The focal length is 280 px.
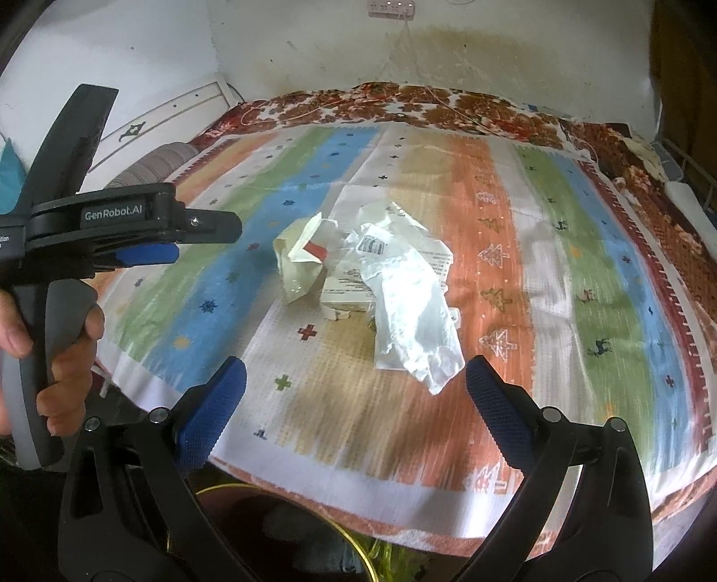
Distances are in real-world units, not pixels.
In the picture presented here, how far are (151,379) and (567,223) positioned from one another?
25.90 inches

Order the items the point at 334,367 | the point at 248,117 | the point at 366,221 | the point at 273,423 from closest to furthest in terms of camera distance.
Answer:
the point at 273,423, the point at 334,367, the point at 366,221, the point at 248,117

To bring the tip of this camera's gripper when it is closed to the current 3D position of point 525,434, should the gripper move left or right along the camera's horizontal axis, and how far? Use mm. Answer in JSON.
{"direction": "right", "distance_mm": 53}

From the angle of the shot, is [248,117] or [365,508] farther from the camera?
[248,117]

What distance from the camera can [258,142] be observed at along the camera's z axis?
774 millimetres

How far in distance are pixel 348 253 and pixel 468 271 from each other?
0.493 feet

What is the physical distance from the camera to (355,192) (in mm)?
456

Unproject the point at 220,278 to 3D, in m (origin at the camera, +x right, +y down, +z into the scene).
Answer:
(-0.186, -0.007, 0.347)

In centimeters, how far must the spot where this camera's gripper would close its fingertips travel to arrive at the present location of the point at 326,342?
13.8

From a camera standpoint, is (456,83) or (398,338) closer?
(398,338)

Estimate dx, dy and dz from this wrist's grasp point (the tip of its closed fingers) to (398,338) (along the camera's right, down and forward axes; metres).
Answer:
(0.031, 0.005, 0.071)

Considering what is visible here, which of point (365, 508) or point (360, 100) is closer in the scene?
point (365, 508)

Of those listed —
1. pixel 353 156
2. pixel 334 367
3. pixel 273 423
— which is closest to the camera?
pixel 273 423

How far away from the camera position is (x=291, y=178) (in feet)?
1.746

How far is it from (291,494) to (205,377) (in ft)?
0.480

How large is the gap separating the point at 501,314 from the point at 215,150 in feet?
3.275

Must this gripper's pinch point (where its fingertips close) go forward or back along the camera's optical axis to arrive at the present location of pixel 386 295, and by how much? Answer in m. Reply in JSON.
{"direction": "forward", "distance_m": 0.090}

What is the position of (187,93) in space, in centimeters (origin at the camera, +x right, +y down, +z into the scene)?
(-82.1, -92.5, 91.5)

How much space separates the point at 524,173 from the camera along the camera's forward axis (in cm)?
49.9

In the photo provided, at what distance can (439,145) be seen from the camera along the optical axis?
594 mm

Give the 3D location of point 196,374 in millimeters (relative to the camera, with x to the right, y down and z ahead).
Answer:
(-171, 98, 247)

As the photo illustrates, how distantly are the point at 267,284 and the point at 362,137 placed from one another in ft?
1.741

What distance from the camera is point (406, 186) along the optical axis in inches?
17.92

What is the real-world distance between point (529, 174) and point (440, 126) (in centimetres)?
36.2

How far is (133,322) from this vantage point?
30.4 cm

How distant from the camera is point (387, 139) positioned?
0.641 meters

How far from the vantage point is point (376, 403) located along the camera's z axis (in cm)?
21.6
